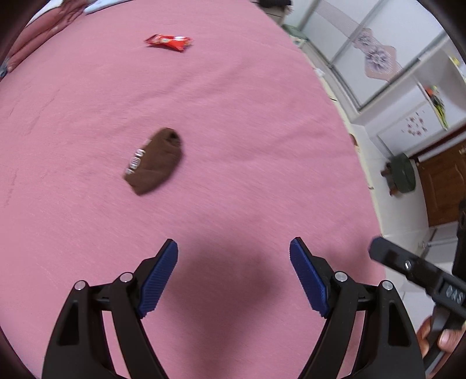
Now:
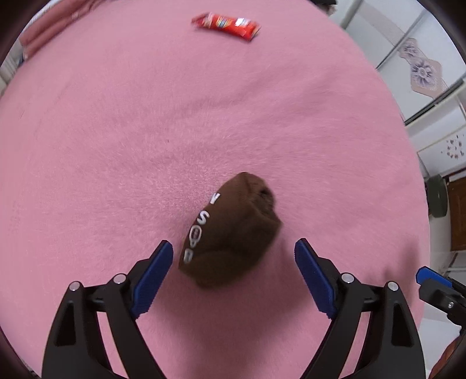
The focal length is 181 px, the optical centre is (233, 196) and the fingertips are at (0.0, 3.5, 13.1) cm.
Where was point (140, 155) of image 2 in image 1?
[109, 127]
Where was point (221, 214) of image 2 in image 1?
[150, 149]
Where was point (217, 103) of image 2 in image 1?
[154, 95]
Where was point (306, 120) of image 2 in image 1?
[213, 96]
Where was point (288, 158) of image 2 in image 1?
[194, 119]
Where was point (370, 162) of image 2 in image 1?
[269, 117]
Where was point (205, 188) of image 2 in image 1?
[143, 140]
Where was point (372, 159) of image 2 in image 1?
[272, 116]
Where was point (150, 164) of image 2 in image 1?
[114, 131]
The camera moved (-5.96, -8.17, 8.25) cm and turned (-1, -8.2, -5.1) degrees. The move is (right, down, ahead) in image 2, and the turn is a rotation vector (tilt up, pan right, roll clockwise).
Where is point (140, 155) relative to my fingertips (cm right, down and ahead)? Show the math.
Same point in image 1: (109, 127)
Lens distortion: too large to triangulate
Estimated depth ≈ 14.1 cm
Right of the camera ≈ -8.3 cm
Down from the camera ≈ -3.6 cm
Offset = (right, down, depth) - fingertips = (-8.3, -3.6, 14.1) - (0.0, 3.5, 13.1) = (-8.3, -7.1, 1.0) cm
Would the fingertips close on that exact spot? no
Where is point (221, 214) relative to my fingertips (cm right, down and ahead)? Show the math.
Same point in image 1: (150, 149)
Lens distortion: too large to triangulate
Estimated depth ≈ 12.2 cm
Right of the camera = (x - centre x) · depth / focal length = (221 - 233) · 12.2 / 181 = -0.8 cm
Down from the camera = (y - centre y) · depth / focal length = (214 - 196) · 12.2 / 181 = 1.2 cm
Offset = (right, down, depth) - fingertips = (-0.8, 1.2, 12.2) - (0.0, 3.5, 13.1) = (-0.8, -2.3, -0.9) cm
Would the fingertips close on that exact spot? no
